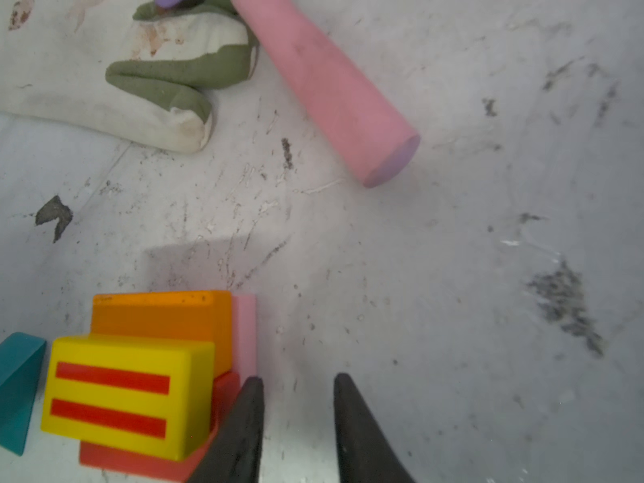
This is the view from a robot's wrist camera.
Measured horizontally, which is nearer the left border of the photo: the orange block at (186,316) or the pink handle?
The orange block

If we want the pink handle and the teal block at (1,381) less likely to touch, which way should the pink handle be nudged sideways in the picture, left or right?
Right

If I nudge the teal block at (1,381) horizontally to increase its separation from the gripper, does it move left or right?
Left

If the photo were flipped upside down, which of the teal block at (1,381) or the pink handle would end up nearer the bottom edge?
The pink handle

